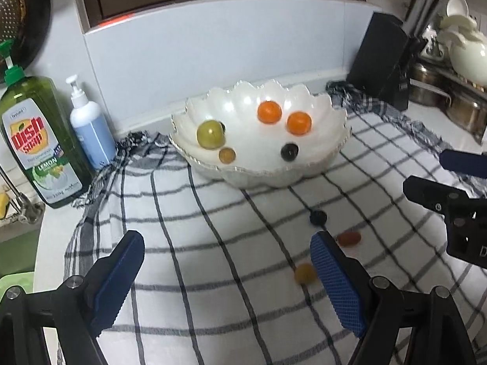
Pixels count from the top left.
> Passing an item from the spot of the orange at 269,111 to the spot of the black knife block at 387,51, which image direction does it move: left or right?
Right.
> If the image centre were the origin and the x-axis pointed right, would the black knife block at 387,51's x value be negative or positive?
Positive.
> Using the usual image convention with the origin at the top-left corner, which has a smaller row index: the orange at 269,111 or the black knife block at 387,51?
The black knife block.
